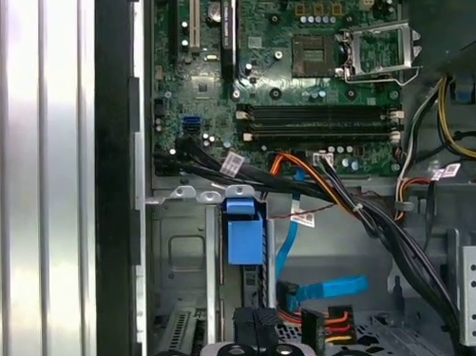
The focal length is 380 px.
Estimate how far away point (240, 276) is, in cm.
23.2
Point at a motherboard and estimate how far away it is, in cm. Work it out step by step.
Location: (264, 71)
Endpoints: (154, 60), (401, 63)
Size in the image = √((401 − 154)² + (63 − 60)²) = 247 px
Actual size ≈ 24.1 cm
Depth = focal length × actual size ÷ size in the image = 380 × 24.1 ÷ 247 = 37.1 cm
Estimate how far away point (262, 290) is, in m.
0.235
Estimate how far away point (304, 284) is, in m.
0.385
